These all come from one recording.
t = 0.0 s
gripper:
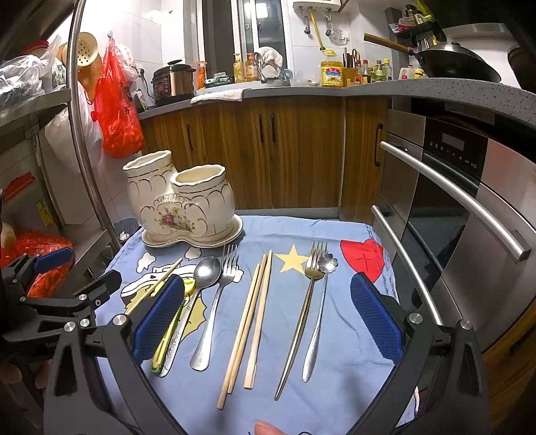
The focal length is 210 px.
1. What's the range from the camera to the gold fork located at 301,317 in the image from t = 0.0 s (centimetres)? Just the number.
20.8
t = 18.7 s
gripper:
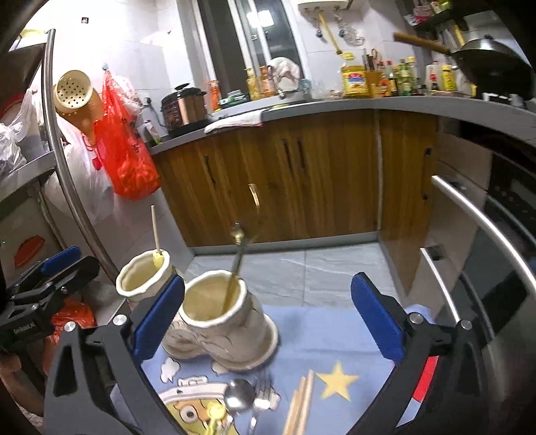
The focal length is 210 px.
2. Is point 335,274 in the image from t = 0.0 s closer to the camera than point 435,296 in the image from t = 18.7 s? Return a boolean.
True
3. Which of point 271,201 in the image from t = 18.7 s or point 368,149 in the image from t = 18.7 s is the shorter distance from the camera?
point 368,149 in the image from t = 18.7 s
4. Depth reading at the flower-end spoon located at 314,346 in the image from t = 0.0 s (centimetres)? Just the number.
17.6
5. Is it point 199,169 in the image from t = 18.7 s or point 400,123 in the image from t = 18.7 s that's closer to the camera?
point 400,123 in the image from t = 18.7 s
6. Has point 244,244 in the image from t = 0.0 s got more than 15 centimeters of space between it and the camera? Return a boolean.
True
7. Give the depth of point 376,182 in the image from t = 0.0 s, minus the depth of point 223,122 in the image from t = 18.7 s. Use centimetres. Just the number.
-22.0
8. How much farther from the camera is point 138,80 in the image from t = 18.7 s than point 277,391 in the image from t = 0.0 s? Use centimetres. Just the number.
74.0
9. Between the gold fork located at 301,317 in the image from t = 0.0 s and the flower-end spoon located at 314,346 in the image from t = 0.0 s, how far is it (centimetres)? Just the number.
3.9
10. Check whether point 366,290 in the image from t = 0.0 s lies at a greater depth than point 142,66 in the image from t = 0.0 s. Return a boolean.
False
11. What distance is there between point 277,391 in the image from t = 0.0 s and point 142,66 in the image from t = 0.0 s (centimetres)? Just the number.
165.3
